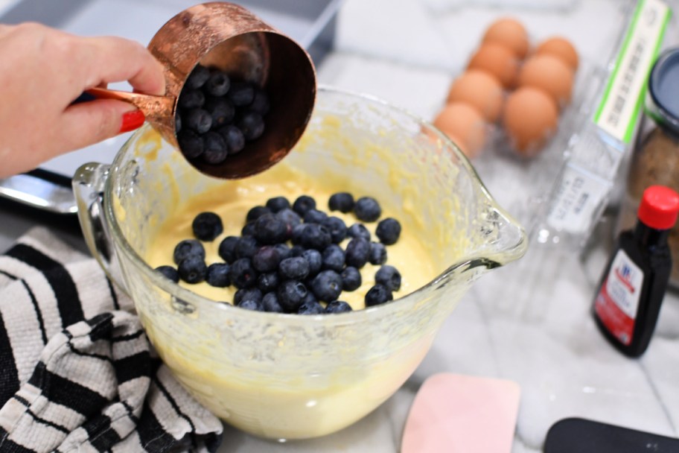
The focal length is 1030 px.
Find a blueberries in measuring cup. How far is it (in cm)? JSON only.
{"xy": [218, 115], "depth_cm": 62.0}
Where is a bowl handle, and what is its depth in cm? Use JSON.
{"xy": [95, 219], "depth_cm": 61.4}
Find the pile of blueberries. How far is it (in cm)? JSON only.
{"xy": [292, 255], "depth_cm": 62.9}
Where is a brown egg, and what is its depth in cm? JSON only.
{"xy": [529, 119], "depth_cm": 83.1}
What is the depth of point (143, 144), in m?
0.64
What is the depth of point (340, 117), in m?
0.70
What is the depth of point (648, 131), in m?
0.73
